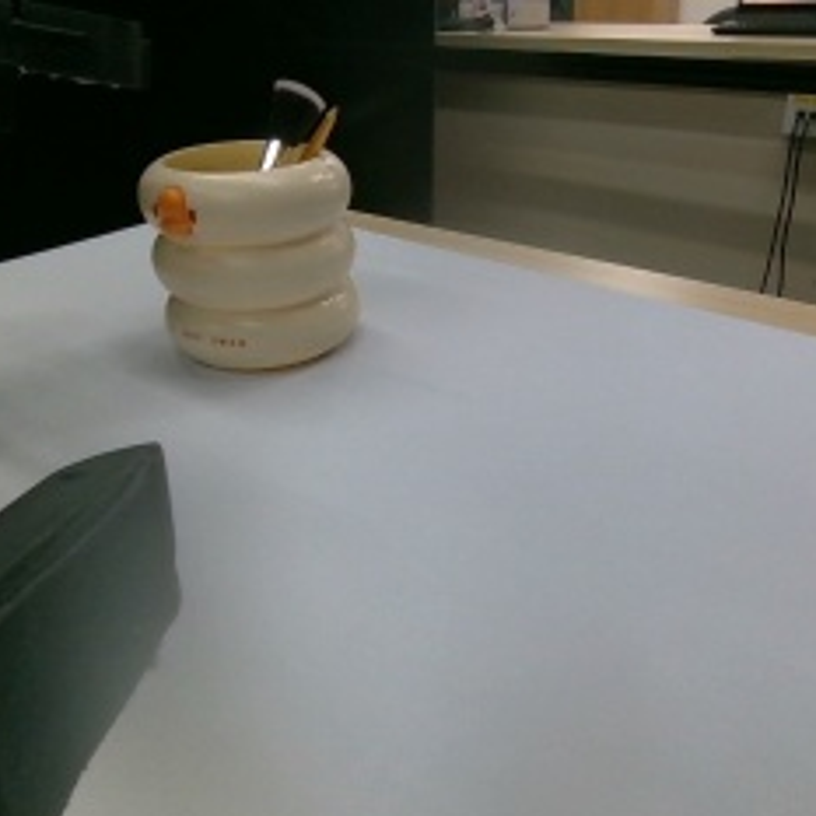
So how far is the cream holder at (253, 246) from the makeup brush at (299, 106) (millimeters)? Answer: 87
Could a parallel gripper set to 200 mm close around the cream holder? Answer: yep
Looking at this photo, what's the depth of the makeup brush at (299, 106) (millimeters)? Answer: 387
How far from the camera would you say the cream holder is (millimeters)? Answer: 353
